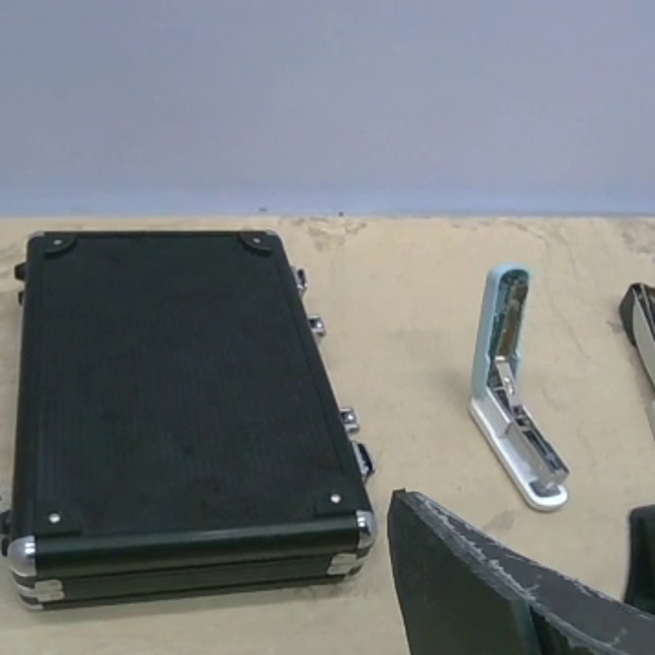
the black case measured width:
22.1 cm
camera range to the black case:
45.3 cm
